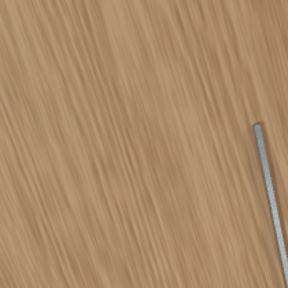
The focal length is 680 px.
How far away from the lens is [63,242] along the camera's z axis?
0.21 m

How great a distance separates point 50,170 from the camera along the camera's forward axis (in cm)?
20.2

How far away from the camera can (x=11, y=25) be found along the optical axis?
19.3 centimetres

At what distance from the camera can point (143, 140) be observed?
19.7 centimetres

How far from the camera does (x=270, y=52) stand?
18.7 cm

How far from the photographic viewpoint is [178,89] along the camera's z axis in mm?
192
